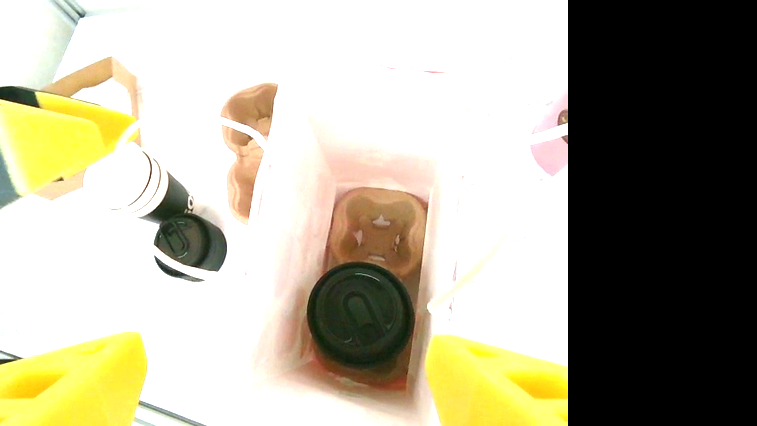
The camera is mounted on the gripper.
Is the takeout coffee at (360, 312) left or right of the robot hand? Right.
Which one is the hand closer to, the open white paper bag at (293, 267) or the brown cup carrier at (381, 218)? The open white paper bag.
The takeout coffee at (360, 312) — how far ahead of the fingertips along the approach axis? ~157 millimeters.
